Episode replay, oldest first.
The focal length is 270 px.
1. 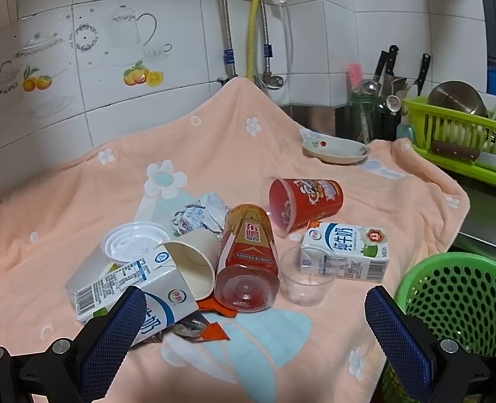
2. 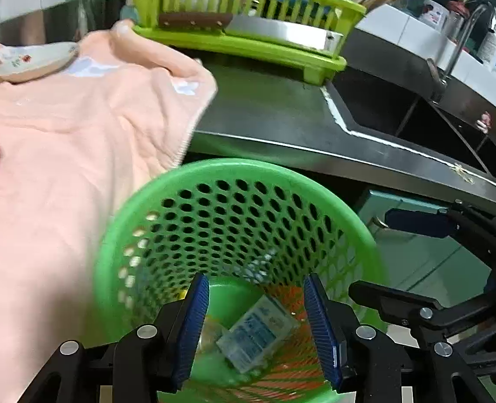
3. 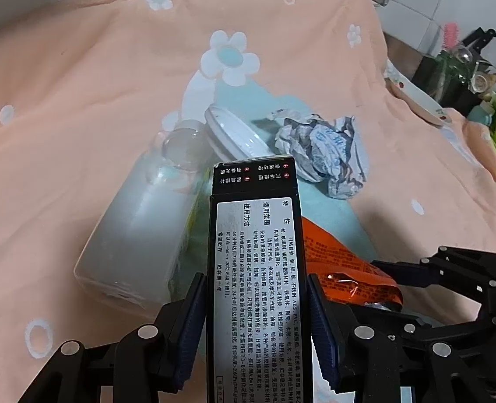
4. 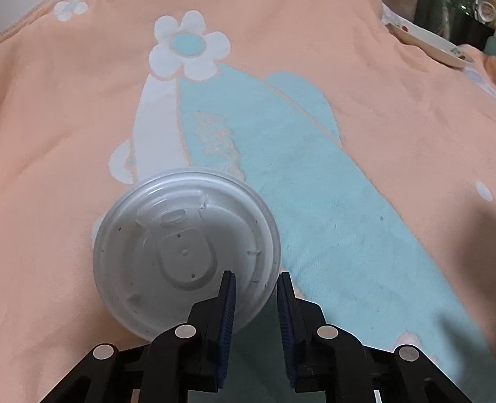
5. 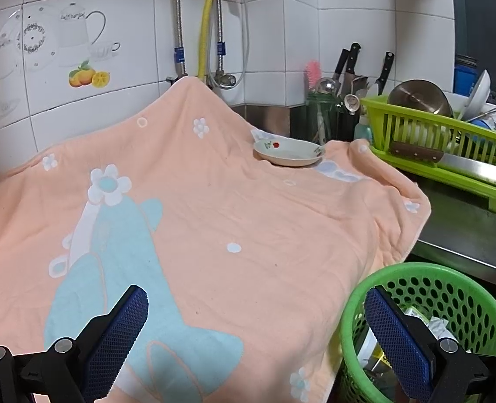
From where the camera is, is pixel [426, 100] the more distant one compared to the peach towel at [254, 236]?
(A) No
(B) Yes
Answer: B
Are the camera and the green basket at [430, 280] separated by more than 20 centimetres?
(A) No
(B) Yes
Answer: B
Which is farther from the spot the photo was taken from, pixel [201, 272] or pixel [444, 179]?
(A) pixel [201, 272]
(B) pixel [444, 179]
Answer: B
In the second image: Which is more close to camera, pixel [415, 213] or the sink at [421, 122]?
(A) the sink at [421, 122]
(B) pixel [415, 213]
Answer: B
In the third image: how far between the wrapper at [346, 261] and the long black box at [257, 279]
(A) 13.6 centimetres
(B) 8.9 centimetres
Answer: B
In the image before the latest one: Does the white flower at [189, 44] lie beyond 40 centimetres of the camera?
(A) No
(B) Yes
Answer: A
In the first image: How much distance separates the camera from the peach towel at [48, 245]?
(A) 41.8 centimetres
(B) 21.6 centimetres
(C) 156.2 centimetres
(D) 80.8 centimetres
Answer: A
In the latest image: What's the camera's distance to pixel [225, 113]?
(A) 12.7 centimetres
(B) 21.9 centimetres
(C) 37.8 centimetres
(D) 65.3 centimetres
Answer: D
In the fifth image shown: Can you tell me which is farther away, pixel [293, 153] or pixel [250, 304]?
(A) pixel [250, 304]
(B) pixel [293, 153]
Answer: B
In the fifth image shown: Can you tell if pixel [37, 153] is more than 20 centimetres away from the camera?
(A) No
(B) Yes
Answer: B
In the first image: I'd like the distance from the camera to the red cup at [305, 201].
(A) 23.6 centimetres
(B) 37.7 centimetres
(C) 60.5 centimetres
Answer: B
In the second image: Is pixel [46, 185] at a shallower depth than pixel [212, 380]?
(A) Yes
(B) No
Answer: A
